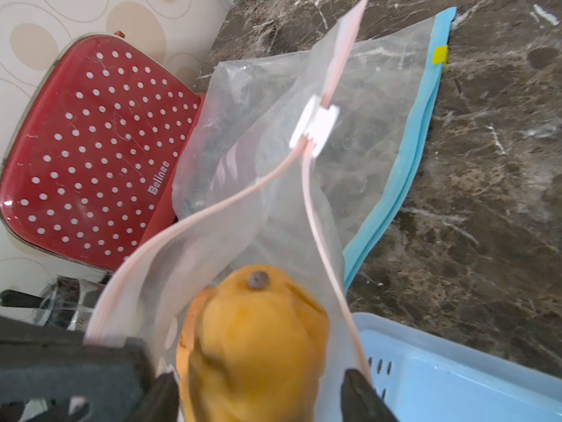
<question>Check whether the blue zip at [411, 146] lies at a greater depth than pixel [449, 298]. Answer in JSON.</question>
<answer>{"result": true}</answer>
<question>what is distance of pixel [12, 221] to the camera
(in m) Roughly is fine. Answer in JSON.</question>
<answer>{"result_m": 0.29}</answer>
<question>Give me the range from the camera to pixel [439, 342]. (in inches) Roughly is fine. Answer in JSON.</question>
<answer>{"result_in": 8}</answer>
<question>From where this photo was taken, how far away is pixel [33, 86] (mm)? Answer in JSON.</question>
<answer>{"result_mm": 420}</answer>
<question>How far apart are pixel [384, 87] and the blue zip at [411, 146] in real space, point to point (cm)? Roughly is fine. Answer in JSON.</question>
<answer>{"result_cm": 7}</answer>
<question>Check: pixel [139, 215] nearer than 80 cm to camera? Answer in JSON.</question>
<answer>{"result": true}</answer>
